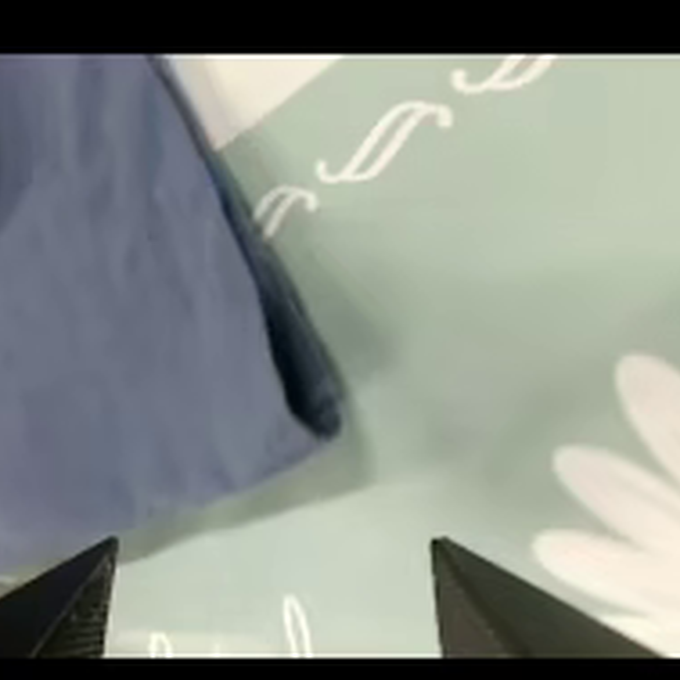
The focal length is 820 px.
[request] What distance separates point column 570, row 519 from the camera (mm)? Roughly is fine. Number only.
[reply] 187
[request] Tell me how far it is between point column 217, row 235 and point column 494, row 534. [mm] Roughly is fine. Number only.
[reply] 101
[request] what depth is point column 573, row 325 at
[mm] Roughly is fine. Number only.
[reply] 176
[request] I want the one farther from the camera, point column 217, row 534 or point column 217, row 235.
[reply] point column 217, row 534
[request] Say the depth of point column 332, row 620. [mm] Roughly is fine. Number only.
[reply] 233
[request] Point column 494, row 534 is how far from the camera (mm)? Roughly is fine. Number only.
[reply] 197
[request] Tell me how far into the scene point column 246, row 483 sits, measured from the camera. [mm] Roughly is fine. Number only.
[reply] 233
